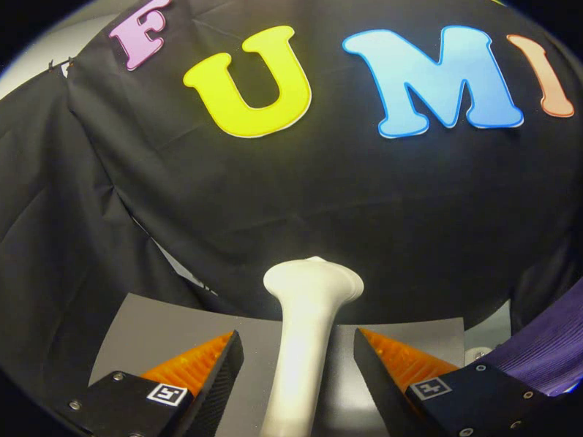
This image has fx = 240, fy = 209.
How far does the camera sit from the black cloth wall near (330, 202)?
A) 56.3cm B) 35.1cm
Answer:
A
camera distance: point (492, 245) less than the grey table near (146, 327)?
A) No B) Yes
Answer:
A
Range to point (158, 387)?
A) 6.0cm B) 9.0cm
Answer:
A
